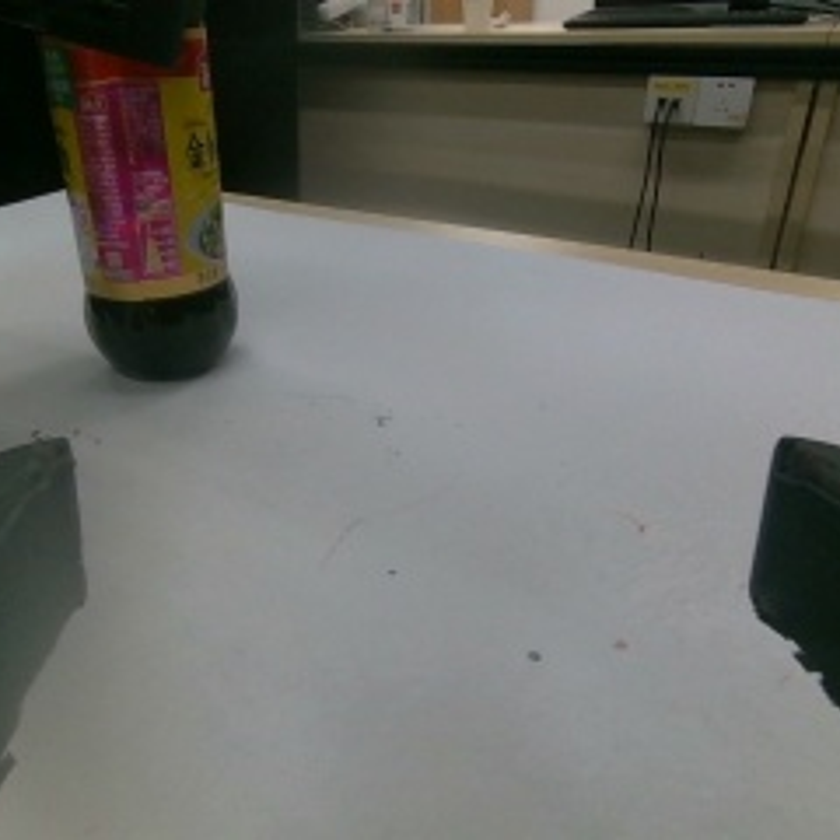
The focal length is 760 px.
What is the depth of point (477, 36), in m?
1.427
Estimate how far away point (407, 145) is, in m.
1.636
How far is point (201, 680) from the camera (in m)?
0.181
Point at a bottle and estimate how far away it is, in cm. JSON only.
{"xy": [131, 110], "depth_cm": 26.5}
